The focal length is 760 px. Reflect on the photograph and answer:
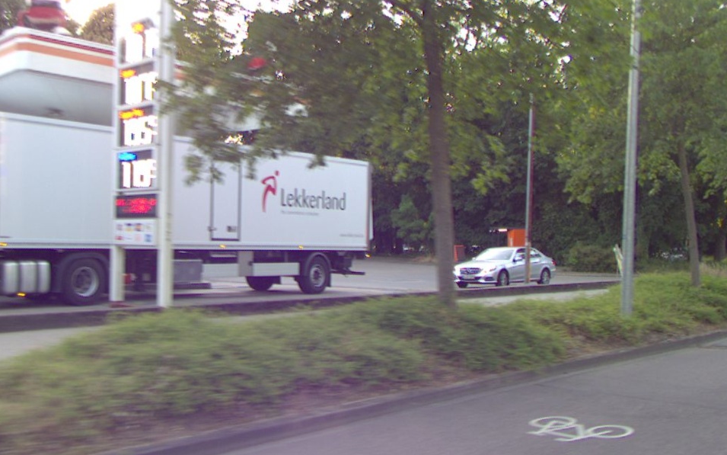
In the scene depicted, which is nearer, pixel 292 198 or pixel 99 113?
pixel 99 113

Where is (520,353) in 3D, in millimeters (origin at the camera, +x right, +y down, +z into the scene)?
(1819, 1452, 9606)

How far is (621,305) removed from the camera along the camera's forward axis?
14917 millimetres

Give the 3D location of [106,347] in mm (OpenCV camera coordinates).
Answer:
(-2328, 1059, 6589)

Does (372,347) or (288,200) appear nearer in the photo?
(372,347)

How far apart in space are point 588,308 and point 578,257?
28.8 metres

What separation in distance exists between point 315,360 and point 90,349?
224 centimetres

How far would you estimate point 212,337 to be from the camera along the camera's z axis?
691cm

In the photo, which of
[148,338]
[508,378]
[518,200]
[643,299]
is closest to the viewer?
[148,338]

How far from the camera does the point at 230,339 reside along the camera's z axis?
6919mm

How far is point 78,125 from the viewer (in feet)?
48.5

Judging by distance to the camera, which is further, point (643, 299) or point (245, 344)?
point (643, 299)

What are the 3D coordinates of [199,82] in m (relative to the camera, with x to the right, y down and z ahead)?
(-2.09, -1.79, 9.53)

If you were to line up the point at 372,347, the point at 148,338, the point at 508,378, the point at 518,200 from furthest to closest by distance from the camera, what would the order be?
the point at 518,200 > the point at 508,378 > the point at 372,347 > the point at 148,338

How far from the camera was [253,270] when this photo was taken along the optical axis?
19.0 m

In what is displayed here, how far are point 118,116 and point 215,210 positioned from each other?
5.01m

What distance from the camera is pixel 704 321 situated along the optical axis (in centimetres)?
1535

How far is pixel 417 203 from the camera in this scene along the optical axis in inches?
2499

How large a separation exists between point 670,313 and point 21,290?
39.3 feet

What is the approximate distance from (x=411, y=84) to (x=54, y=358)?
734 centimetres

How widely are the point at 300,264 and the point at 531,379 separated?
11708 mm

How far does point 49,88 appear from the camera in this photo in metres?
15.1

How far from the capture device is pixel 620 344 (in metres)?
12.0
